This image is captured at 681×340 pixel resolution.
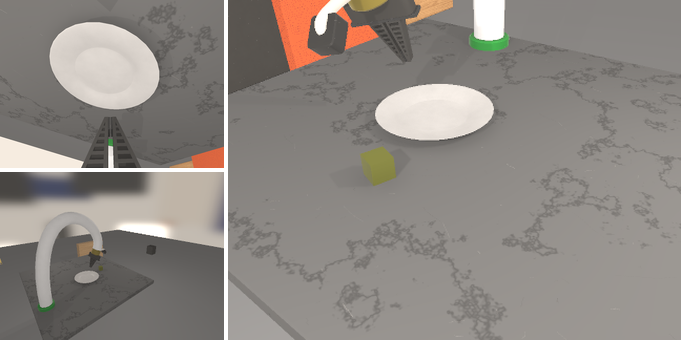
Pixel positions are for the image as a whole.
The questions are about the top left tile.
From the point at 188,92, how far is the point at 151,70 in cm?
9.3

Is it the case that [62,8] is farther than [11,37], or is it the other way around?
[11,37]

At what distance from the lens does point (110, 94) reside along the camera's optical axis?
0.911ft

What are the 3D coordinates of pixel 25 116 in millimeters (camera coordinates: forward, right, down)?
(470, -315, 119)

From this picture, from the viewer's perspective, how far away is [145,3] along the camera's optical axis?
5.97 inches

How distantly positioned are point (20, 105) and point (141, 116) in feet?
1.232

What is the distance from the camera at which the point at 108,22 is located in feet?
0.573

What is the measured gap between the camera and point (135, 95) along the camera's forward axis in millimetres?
253

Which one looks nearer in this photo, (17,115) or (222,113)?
(222,113)

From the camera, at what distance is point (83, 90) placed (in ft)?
0.910

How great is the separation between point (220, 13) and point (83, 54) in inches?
7.31

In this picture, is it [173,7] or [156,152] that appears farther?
[156,152]

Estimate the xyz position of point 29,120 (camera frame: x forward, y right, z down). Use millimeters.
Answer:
(489, -312, 137)

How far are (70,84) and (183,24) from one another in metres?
0.220

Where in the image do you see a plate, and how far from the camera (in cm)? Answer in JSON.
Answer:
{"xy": [104, 65], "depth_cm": 22.5}

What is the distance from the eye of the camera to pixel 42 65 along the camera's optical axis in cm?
26.2

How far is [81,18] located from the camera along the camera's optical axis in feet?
0.587

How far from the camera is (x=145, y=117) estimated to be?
0.322 m
